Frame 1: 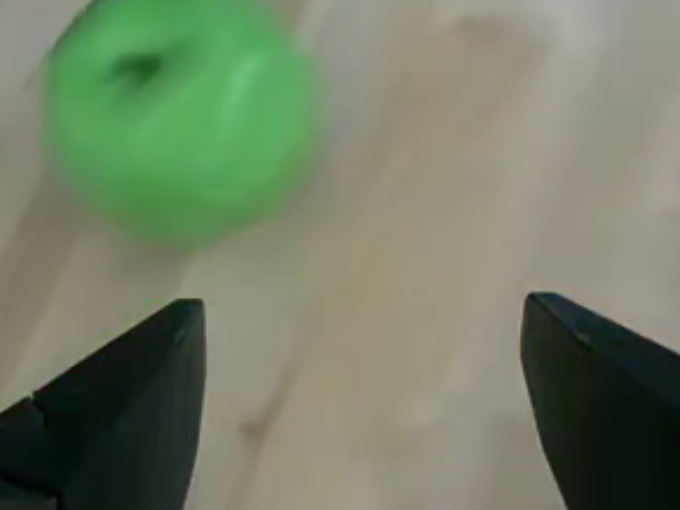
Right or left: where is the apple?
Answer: left
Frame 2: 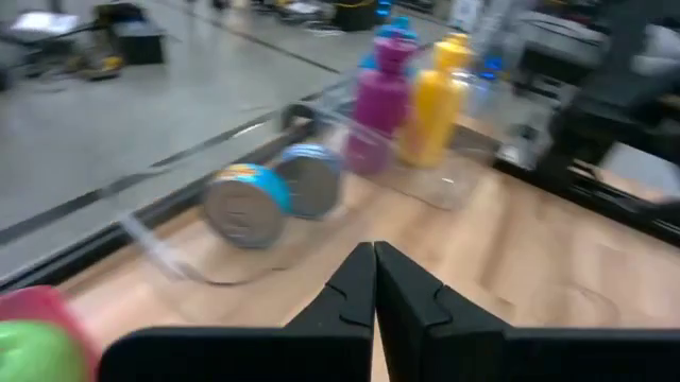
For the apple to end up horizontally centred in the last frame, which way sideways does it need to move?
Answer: right
